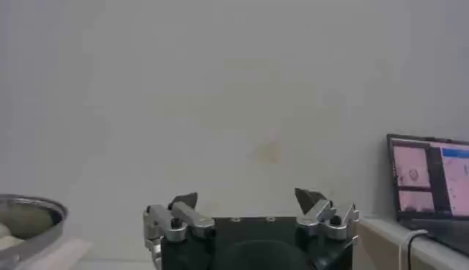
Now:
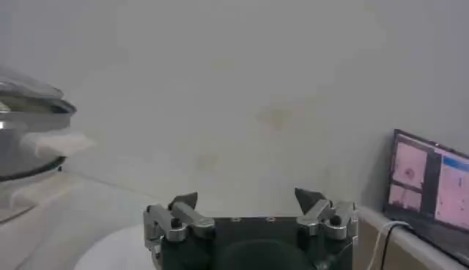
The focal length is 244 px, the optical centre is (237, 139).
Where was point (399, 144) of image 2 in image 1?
[395, 148]
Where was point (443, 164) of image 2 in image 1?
[444, 156]
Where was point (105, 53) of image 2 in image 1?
[90, 132]
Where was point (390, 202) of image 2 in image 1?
[403, 210]
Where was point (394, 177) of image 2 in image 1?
[399, 183]
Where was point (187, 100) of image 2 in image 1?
[177, 158]
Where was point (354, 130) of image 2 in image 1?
[347, 145]
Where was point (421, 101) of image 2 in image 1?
[404, 101]
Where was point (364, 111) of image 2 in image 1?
[352, 124]
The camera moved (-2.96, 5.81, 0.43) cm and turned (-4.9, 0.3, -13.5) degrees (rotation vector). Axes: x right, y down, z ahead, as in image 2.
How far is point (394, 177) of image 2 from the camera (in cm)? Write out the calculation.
Same point in image 1: (399, 183)
Lens distortion: small
Corrected for the turn = (399, 183) rotated by (4.9, -0.3, 13.5) degrees = (382, 197)
Disparity in y = 197 - 177 = 20 px
Pixels from centre = 197 - 139 = 58 px
Depth = (focal length × move down - pixels from centre × move ahead) / disparity = (244 × 5.81 - 58 × 0.43) / 20 = (1417.64 - 24.94) / 20 = 1392.7 / 20 = 69.6 cm
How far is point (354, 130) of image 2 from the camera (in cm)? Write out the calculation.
Same point in image 1: (347, 145)
Lens distortion: small
Corrected for the turn = (347, 145) rotated by (4.9, -0.3, 13.5) degrees = (343, 150)
Disparity in y = 150 - 130 = 20 px
Pixels from centre = 150 - 139 = 11 px
Depth = (focal length × move down - pixels from centre × move ahead) / disparity = (244 × 5.81 - 11 × 0.43) / 20 = (1417.64 - 4.73) / 20 = 1412.91 / 20 = 70.6 cm
